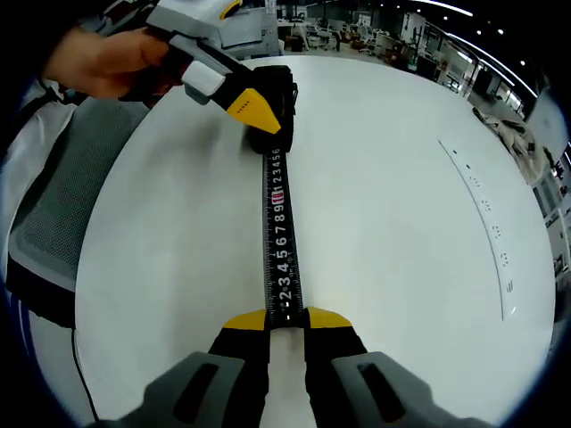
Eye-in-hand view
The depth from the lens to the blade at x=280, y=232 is 135 mm.
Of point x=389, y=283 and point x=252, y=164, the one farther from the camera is point x=252, y=164.
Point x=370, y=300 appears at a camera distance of 129 mm.
